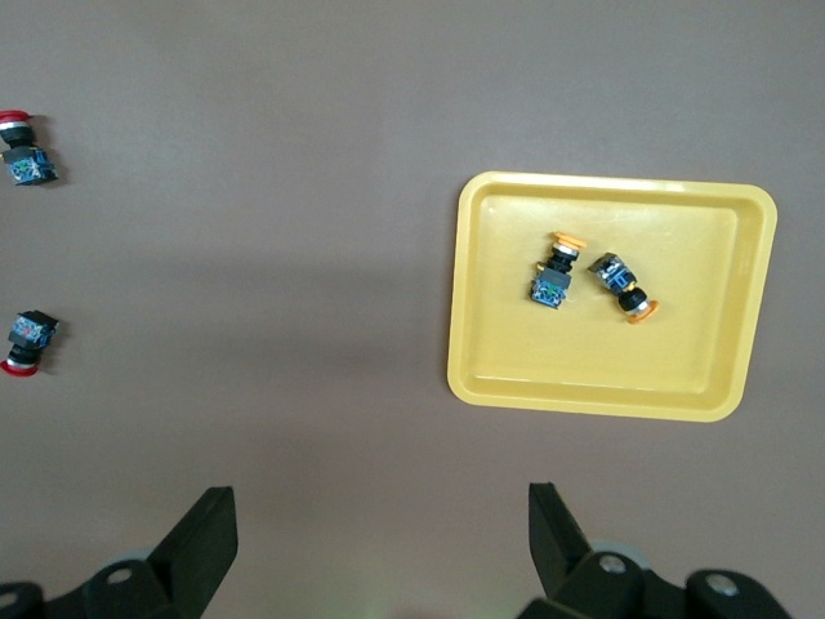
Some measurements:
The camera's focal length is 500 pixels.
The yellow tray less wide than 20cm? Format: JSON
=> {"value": false}
